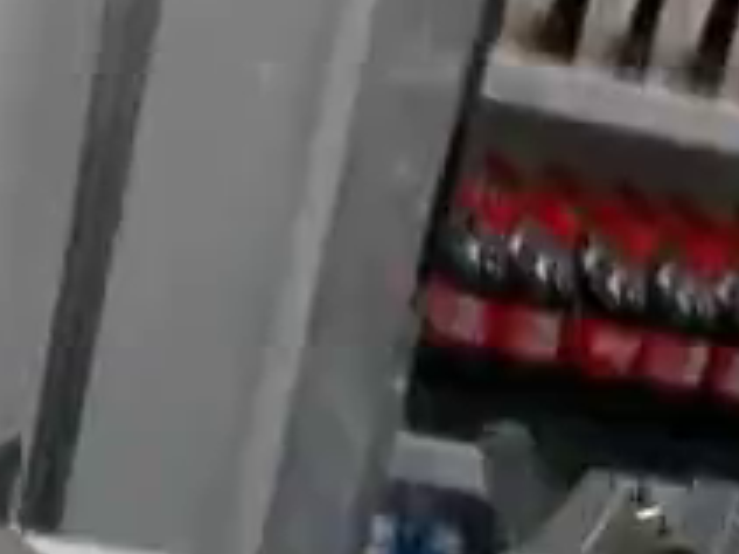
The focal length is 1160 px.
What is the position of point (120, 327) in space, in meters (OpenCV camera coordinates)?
(-0.360, 0.072, 1.646)

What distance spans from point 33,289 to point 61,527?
0.366m

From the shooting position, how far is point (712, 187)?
141.2 centimetres

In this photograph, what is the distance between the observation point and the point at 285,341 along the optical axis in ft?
5.222

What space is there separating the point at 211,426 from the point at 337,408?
1.788 ft

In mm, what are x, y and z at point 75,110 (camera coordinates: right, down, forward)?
(-412, -231, 1573)

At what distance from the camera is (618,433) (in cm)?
115.4

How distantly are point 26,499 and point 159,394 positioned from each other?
254mm

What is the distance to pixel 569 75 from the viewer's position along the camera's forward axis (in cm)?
104.8

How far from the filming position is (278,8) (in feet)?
5.157

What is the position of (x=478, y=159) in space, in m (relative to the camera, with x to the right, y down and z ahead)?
(0.108, -0.122, 1.219)

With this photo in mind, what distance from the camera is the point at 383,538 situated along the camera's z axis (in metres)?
1.266

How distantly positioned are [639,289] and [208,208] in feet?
2.327

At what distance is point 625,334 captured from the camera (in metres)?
1.110

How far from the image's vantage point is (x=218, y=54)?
61.99 inches

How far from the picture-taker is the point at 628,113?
1.062m

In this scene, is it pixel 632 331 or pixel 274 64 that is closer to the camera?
pixel 632 331

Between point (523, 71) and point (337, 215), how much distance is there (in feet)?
1.263

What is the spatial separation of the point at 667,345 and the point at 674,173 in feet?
1.145
